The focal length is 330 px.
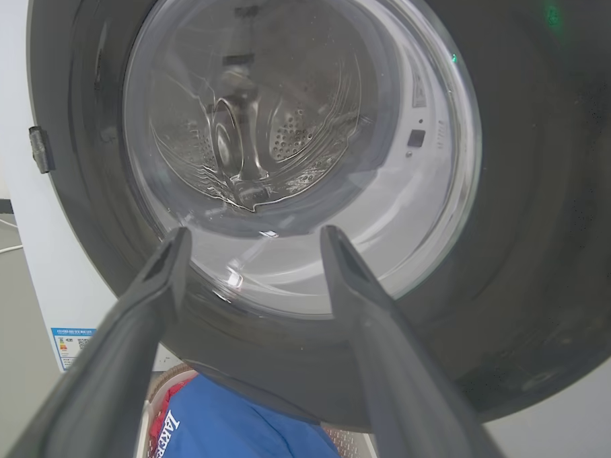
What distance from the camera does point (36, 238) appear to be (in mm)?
387

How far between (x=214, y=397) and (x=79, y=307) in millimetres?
244

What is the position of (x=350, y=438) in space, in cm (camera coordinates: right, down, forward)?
(6.2, 29.9, 48.8)

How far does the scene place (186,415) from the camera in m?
0.424

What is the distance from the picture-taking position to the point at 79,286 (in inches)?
17.34

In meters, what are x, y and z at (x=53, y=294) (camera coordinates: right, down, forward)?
(-0.367, 0.097, 0.439)

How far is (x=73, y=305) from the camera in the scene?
1.500 ft

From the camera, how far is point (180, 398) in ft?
1.434

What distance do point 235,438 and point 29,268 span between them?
362mm

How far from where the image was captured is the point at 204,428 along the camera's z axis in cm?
42.0

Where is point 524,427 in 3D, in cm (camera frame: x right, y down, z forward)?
(42.3, 38.5, 69.2)

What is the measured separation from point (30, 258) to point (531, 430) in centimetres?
92.6

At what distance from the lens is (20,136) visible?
12.46 inches

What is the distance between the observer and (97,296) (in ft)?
1.497

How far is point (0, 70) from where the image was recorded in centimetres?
28.1

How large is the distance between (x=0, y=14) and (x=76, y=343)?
46.8cm

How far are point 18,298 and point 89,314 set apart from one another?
0.388 metres
